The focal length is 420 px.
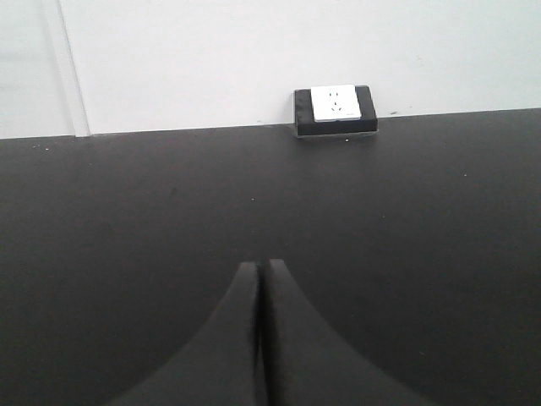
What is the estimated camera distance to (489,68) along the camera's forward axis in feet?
2.69

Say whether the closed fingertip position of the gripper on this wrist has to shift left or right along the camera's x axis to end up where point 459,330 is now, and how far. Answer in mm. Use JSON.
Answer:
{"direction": "right", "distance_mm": 147}

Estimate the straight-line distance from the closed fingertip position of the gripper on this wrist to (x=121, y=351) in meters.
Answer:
0.24

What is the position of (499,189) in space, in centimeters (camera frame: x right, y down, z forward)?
(29.4, 0.7, 52.4)

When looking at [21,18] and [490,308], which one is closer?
[490,308]

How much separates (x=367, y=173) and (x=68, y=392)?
0.44 meters

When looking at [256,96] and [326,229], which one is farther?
[256,96]

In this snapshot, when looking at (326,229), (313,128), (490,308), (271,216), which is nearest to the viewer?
(490,308)

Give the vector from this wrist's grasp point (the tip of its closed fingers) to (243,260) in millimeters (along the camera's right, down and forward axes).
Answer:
(-22, 47, 292)

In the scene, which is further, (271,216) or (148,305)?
(271,216)

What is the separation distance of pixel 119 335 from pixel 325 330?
0.969 ft

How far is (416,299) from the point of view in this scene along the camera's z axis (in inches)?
13.71

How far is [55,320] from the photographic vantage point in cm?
35.2

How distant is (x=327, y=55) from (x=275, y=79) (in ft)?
0.36

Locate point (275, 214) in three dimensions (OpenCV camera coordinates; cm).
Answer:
(1.4, 3.7, 49.6)

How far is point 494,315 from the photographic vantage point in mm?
326

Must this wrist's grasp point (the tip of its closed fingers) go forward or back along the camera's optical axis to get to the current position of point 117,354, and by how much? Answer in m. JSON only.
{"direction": "forward", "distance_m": 0.192}

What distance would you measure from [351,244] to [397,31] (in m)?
0.52

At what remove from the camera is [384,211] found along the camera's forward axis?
487 mm

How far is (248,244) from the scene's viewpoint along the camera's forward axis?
44.0 centimetres

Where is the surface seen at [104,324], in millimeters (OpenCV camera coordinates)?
(-133, 117, 344)

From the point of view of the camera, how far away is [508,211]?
471mm

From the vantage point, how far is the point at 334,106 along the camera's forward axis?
781 millimetres

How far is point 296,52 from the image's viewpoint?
31.42 inches

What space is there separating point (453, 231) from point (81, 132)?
0.72m

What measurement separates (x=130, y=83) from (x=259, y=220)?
1.580ft

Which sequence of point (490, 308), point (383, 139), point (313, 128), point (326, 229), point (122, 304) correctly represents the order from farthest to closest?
point (313, 128)
point (383, 139)
point (326, 229)
point (122, 304)
point (490, 308)
